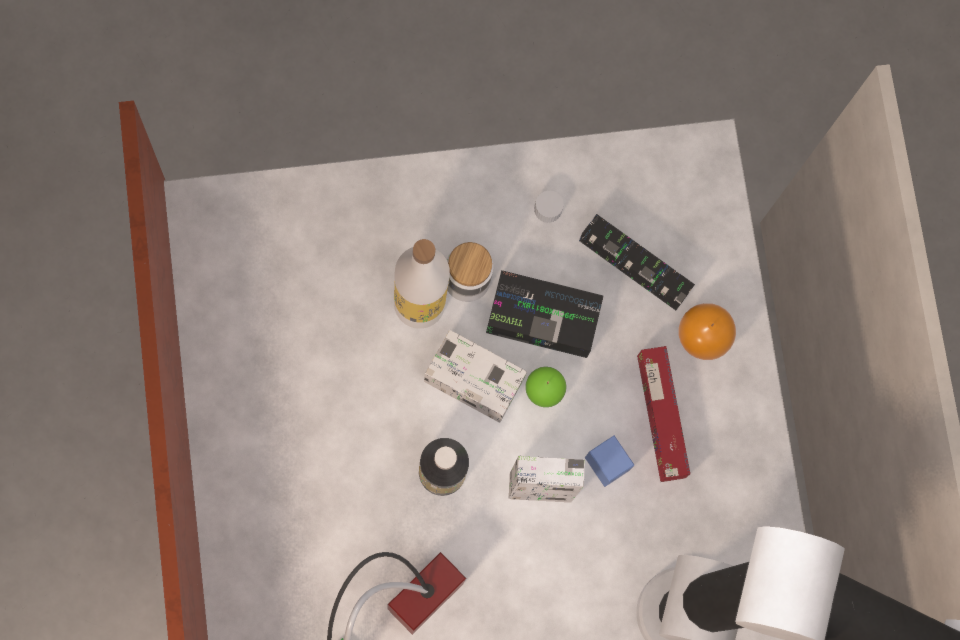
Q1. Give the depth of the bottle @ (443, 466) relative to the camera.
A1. 7.9 ft.

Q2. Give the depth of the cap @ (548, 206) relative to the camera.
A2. 8.6 ft.

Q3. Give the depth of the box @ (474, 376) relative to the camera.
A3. 8.3 ft.

